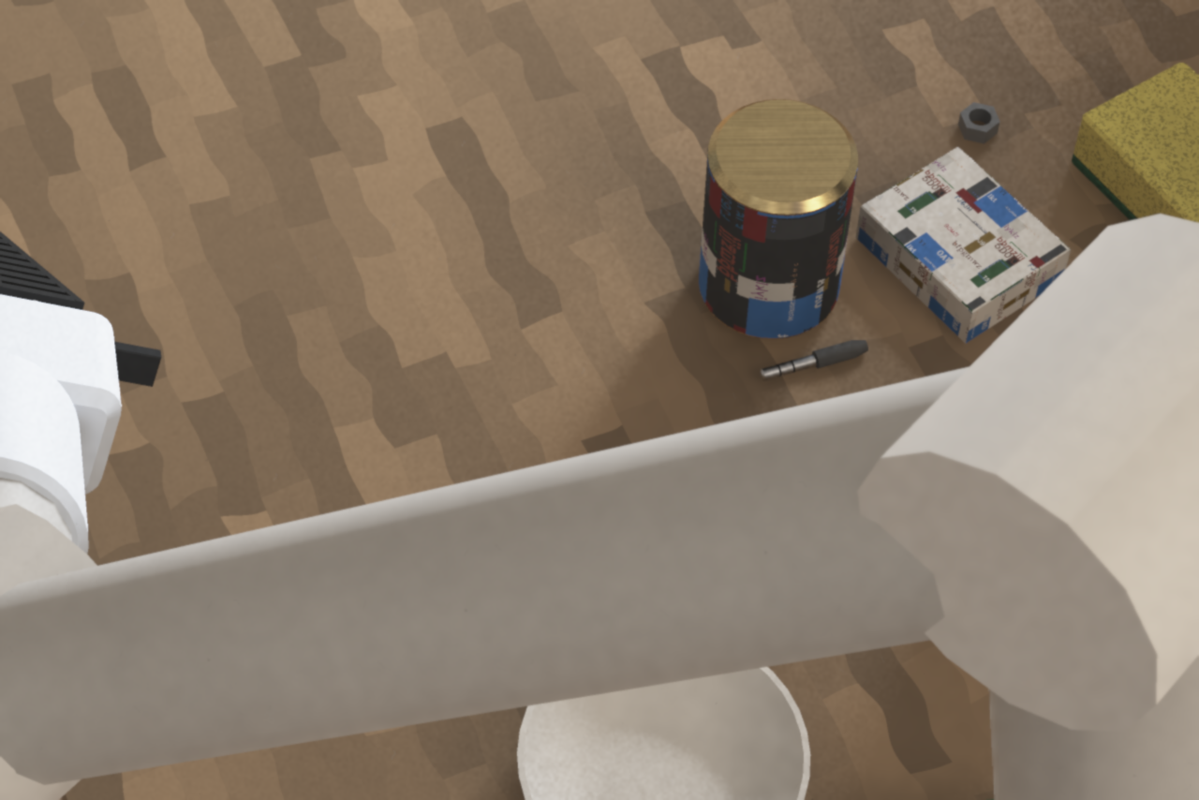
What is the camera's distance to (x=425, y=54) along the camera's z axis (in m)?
1.409

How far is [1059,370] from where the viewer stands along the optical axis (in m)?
0.494

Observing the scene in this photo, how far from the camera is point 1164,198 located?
130.7cm

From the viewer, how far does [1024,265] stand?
1.292m

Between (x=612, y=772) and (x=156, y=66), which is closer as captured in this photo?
(x=612, y=772)

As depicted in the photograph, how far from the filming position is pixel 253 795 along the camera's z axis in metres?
1.147

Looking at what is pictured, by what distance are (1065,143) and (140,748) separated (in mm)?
848

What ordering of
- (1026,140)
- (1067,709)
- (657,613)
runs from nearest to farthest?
(1067,709)
(657,613)
(1026,140)

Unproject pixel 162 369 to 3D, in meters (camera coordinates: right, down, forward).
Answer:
(-0.224, -0.016, 1.283)

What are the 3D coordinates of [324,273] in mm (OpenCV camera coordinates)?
(-145, -67, 1320)

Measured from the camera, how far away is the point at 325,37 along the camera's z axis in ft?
4.645

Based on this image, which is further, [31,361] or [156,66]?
[156,66]

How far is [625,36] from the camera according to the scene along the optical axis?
55.85 inches

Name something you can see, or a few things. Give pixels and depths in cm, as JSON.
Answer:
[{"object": "nut", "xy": [981, 115], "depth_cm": 138.1}, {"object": "plug", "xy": [817, 359], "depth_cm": 128.2}]

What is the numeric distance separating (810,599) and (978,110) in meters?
0.883

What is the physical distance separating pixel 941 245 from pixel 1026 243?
0.044 metres

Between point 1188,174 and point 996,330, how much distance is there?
5.18 inches

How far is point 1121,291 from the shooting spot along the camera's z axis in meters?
0.506
